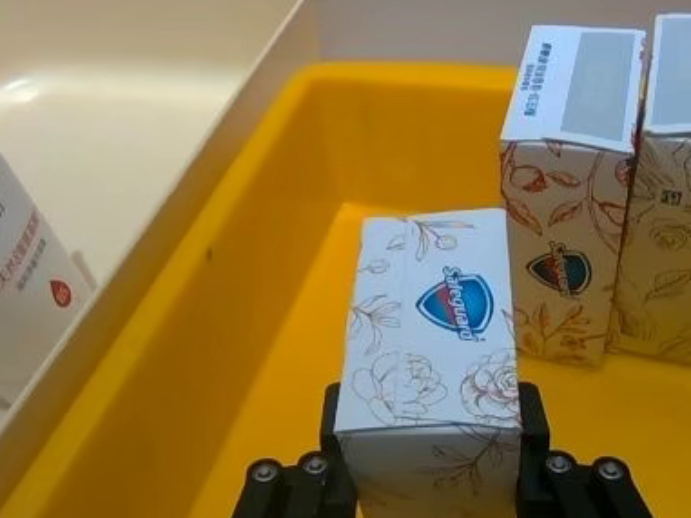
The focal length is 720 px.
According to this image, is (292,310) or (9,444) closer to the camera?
(9,444)

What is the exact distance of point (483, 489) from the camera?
15.0 cm

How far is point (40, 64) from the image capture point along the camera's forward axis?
17.84 inches

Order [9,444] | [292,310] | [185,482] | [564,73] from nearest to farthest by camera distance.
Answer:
[9,444] < [564,73] < [185,482] < [292,310]

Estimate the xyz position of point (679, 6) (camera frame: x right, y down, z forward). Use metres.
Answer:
(0.161, -0.122, 0.334)

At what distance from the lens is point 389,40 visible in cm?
40.3

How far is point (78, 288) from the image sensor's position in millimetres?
268

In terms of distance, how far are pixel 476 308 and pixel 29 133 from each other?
0.354 m

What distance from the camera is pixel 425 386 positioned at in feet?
0.478

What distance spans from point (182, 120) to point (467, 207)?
0.608 feet

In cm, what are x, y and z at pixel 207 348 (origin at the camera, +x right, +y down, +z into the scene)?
(-4.4, 2.9, 23.3)

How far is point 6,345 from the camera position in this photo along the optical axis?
245 millimetres

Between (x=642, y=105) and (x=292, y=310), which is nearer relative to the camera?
(x=642, y=105)

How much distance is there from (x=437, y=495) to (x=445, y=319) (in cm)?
3.8

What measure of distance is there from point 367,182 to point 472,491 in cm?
18.3

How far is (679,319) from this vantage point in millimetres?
225

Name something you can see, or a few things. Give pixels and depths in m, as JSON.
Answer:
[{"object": "yellow tray", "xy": [198, 377], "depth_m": 0.230}, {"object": "small cream carton", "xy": [432, 352], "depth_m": 0.150}]

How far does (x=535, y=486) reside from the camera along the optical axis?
14.5cm
